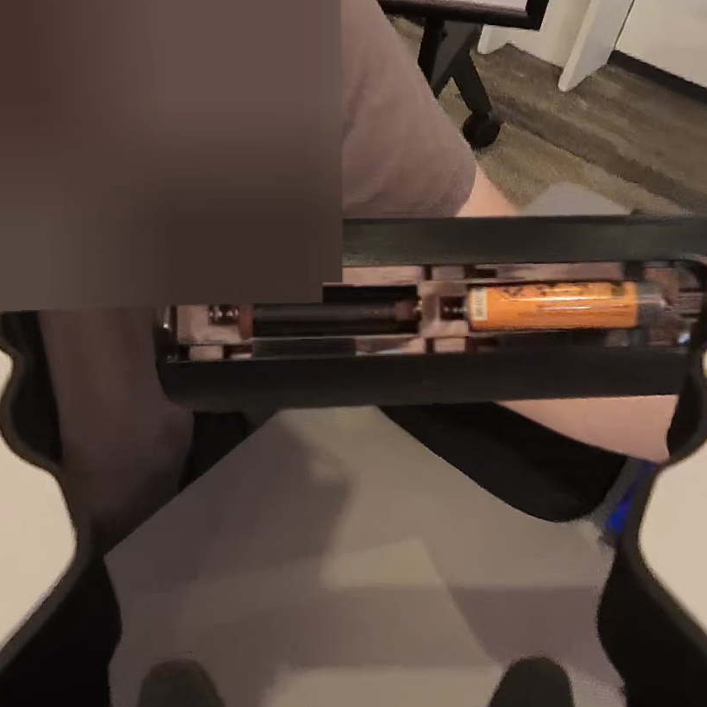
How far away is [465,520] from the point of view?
0.43m

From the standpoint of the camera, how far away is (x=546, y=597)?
41.0cm

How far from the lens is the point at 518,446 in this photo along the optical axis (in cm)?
45.1

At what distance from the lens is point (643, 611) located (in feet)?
0.23

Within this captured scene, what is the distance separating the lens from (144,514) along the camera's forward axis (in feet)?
1.44

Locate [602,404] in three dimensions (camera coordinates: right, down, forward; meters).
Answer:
(0.132, 0.025, 0.370)

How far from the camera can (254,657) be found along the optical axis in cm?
36.8

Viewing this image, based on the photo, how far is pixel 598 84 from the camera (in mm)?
2597

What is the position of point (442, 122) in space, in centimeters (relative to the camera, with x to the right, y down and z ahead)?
(4.9, -12.5, 36.4)

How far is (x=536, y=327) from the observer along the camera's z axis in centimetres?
15.5

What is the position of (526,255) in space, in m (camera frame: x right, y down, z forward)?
(0.039, -0.022, 0.154)

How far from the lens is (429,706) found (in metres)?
0.36

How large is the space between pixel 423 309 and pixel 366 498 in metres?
0.30
